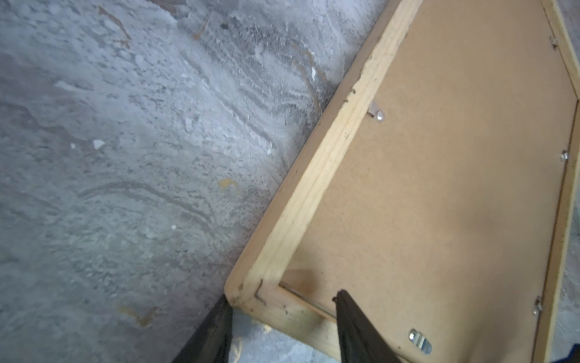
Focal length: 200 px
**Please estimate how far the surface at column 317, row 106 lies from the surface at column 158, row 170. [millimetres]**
About 92 millimetres.

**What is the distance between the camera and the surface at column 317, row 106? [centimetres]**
It's 12.4 centimetres away.

